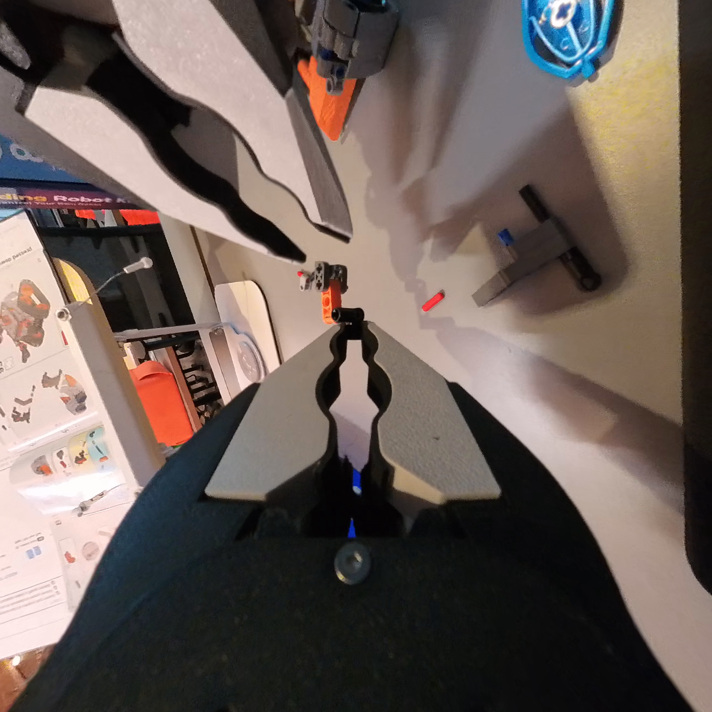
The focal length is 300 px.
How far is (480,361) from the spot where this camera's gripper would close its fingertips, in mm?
82

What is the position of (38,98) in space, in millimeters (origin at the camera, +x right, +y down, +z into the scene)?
(-92, -75, 87)

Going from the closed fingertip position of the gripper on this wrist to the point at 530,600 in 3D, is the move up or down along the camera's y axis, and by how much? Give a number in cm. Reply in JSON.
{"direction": "down", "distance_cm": 5.2}

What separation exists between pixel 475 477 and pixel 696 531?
13.5 cm

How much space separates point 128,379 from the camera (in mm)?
319

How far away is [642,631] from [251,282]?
0.421 m

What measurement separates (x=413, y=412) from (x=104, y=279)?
5.136 feet

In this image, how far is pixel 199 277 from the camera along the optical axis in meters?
0.512

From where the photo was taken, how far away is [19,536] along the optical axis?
12.95 inches

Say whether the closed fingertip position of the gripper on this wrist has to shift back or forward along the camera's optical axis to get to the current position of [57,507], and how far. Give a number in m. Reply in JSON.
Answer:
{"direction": "forward", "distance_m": 0.166}

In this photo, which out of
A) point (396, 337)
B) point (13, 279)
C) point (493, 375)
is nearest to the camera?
point (493, 375)

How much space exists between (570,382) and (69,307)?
415 mm

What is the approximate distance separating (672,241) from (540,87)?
0.080 metres

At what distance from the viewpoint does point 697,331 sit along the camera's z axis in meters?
0.105

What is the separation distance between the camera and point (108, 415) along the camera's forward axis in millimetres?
290

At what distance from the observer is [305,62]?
17.0 centimetres

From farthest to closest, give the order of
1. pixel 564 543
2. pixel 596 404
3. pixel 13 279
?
pixel 13 279 → pixel 596 404 → pixel 564 543

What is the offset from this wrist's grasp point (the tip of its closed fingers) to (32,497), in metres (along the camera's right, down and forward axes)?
(-0.343, 0.166, 0.165)

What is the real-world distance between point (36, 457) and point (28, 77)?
0.378 meters

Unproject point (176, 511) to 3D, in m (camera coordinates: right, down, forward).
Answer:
(-0.036, 0.031, 0.060)

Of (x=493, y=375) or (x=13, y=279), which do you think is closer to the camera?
(x=493, y=375)

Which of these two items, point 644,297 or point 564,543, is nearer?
point 564,543

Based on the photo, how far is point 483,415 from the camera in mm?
82

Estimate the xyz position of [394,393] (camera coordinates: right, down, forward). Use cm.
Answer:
(1.1, 1.1, 9.0)

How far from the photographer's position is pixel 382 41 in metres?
0.149

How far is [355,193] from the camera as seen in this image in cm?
20.9
